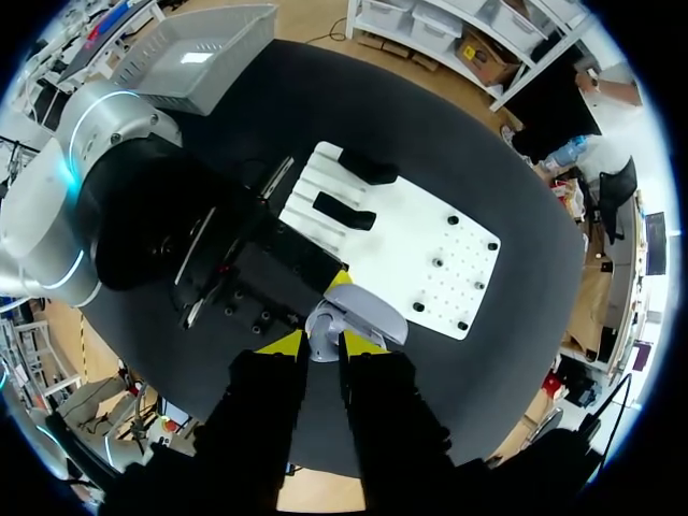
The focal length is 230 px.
Give an estimate of the distance between the open case at (357, 311) and the spot at pixel (510, 341).
The distance of the open case at (357, 311) from the spot at pixel (510, 341) is about 361 mm.
Give an estimate of the distance between the spot at pixel (313, 370) and the spot at pixel (158, 348).
The distance of the spot at pixel (313, 370) from the spot at pixel (158, 348) is about 245 mm.
Give an estimate of the distance between the spot at pixel (281, 75) and the spot at pixel (316, 321).
The distance of the spot at pixel (281, 75) from the spot at pixel (316, 321) is about 356 mm.
Give an estimate of the distance between the spot at pixel (149, 339) and the spot at pixel (334, 147).
The distance of the spot at pixel (149, 339) from the spot at pixel (334, 147) is about 394 mm.
Tell me the distance from the viewpoint to the spot at pixel (510, 341).
The camera sees the spot at pixel (510, 341) at a depth of 275 mm.
Does the spot at pixel (334, 147) fall at a range of less than 400 mm from the camera?
yes
Could you check if the open case at (357, 311) is closer to the camera than 48 mm?
no
Does the spot at pixel (158, 348) sit beyond the 500 mm mark from the camera?
no
